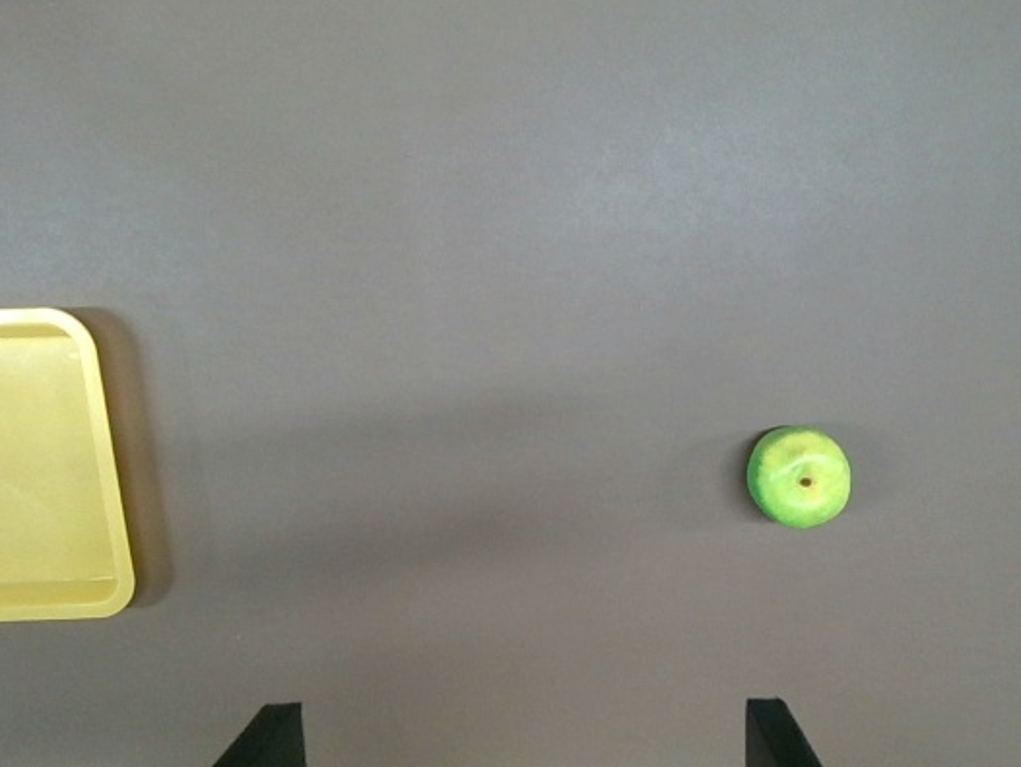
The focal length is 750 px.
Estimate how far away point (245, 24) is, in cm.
56.6
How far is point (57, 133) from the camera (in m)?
0.583
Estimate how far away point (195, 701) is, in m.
0.689
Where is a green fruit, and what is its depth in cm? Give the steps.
Position in the image: (796, 466)
Edge pixels: (748, 476), (849, 476)
Size in the image = 849 − 748 = 101 px
Real size ≈ 7.7 cm
Distance from the camera = focal length × real size / size in the image = 750 × 7.7 / 101 = 57.2 cm
